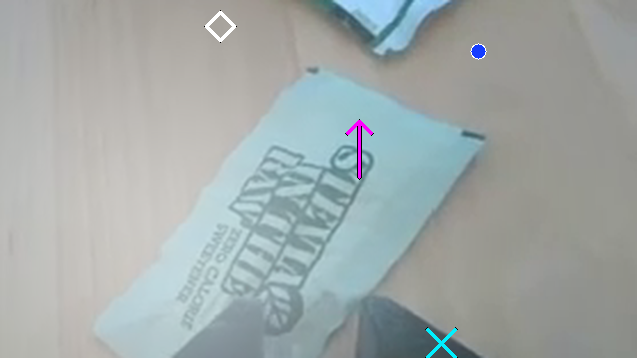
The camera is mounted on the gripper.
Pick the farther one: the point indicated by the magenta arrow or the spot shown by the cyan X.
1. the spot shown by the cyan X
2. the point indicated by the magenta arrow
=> 2
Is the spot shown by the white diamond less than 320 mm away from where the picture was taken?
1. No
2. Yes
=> 2
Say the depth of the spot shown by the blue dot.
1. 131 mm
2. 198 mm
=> 1
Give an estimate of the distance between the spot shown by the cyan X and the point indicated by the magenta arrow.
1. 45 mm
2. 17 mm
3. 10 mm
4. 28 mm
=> 1
